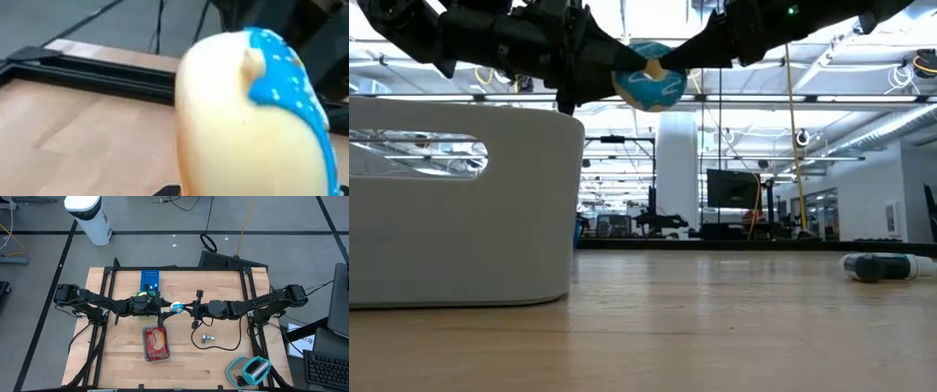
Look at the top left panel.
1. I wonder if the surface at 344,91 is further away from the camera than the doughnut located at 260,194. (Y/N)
Y.
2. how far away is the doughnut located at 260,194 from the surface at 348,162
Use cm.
Around 45.9 centimeters.
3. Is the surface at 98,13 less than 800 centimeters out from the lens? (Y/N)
Y.
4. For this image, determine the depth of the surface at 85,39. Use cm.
314.4 centimeters.
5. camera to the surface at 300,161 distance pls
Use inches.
Estimated at 3.1 inches.
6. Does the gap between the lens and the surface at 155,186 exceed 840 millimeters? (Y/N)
N.
